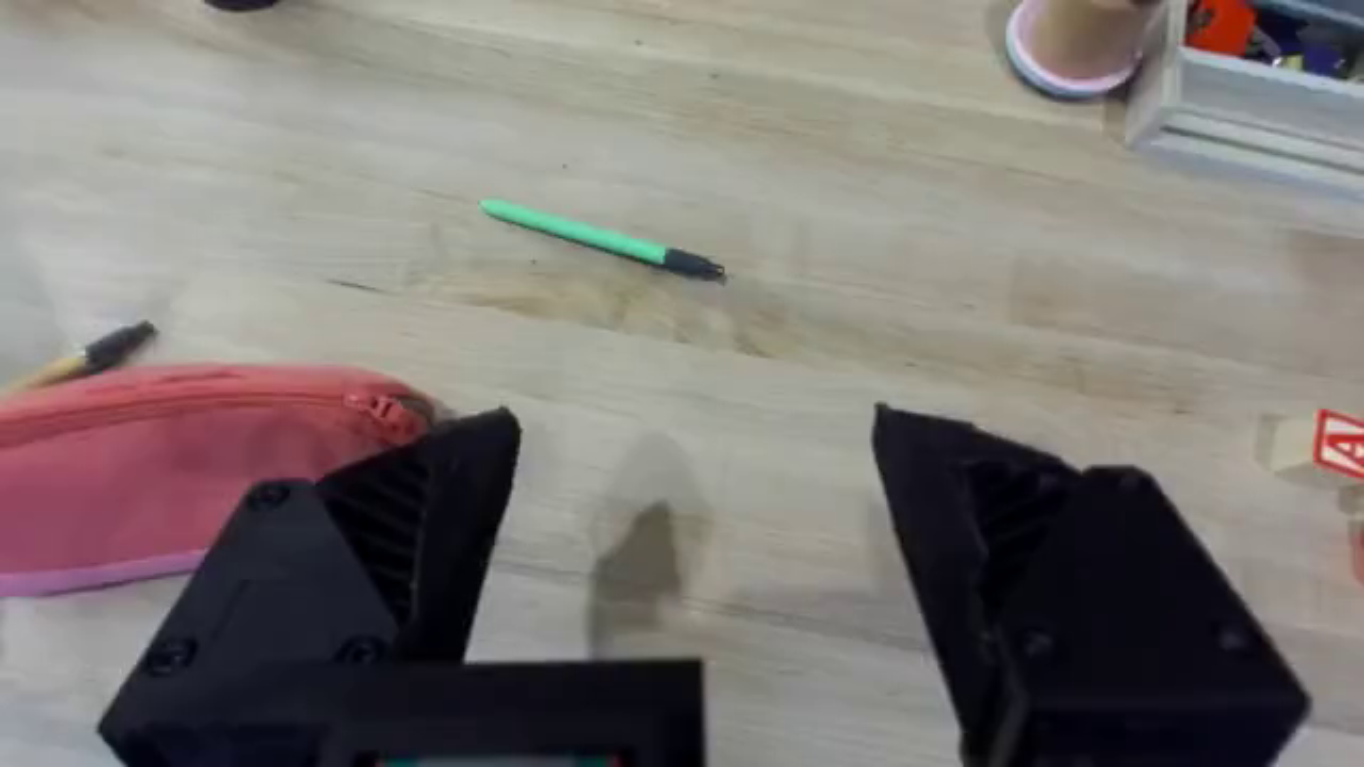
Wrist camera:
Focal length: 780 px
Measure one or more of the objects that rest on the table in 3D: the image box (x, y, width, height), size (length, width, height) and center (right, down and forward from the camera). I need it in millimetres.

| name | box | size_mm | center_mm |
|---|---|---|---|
| green pen | [480, 200, 247, 81] | [142, 12, 15] | [-46, -79, 438] |

